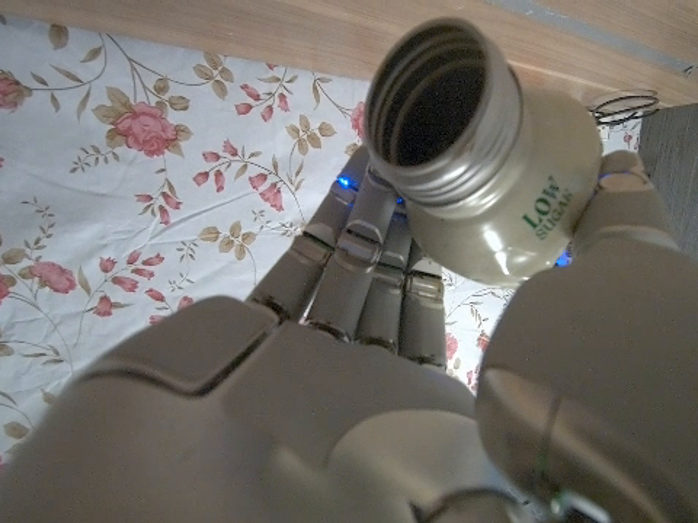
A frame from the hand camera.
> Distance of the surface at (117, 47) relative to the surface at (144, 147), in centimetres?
9.7 centimetres
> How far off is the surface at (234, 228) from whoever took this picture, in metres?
0.466 metres
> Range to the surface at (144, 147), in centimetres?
41.4 centimetres
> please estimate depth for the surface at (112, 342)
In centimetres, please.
44.6 centimetres
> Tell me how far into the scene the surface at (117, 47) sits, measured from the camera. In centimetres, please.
38.7 centimetres
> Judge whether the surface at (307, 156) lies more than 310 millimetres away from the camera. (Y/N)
Y
